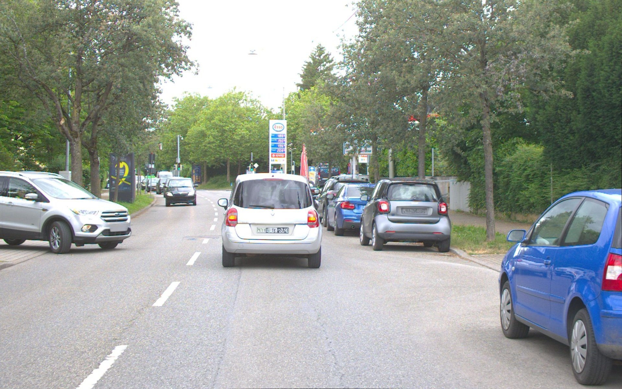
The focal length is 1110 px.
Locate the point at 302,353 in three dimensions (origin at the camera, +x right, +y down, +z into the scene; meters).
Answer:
(-0.05, 1.37, 9.38)

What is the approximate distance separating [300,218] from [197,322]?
633cm

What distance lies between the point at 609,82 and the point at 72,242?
12.7 m

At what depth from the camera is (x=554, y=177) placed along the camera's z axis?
31.8 m

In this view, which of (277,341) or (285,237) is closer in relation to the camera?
(277,341)

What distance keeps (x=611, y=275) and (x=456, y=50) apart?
1654cm

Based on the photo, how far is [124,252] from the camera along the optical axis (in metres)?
22.6

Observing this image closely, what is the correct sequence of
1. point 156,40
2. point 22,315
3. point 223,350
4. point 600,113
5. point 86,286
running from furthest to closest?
point 156,40, point 600,113, point 86,286, point 22,315, point 223,350

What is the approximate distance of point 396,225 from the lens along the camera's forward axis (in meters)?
23.2

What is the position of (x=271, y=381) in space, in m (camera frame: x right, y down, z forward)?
(-0.28, 1.40, 8.20)

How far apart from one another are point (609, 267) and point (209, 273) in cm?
993

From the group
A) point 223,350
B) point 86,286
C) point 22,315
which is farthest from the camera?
point 86,286

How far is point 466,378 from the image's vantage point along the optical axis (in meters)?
8.40

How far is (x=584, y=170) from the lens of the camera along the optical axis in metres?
29.1

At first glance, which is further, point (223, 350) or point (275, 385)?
point (223, 350)

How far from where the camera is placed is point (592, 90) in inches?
1038

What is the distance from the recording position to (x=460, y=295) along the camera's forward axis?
47.9ft

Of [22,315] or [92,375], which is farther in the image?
[22,315]

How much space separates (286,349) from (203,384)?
5.48 ft

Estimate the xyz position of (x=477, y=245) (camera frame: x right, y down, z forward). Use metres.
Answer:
(3.58, 1.15, 23.64)

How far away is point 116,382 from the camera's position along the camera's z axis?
816 cm

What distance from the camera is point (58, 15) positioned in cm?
4098

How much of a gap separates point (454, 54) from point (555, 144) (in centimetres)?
680
